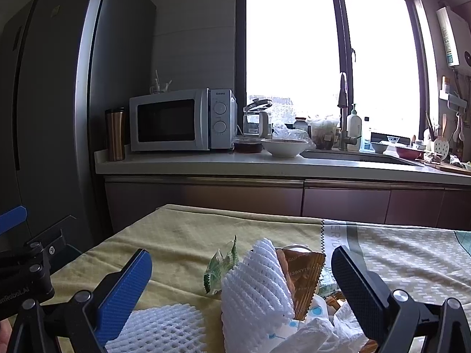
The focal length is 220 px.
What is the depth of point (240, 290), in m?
0.183
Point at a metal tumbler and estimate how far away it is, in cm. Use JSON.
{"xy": [115, 134], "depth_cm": 71.8}
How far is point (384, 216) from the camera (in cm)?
68.4
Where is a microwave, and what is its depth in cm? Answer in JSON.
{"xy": [180, 120], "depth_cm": 82.4}
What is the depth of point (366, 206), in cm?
67.9
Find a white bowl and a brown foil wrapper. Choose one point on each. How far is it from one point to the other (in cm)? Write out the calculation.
White bowl: pixel (284, 147), depth: about 77.7 cm
Brown foil wrapper: pixel (305, 277), depth: about 16.8 cm
Difference in the image plane: about 24.7 cm
Depth difference = 77.7 - 16.8 = 60.9 cm
Straight-line distance = sqrt(difference in the image plane^2 + depth difference^2) = sqrt(24.7^2 + 60.9^2) = 65.7 cm
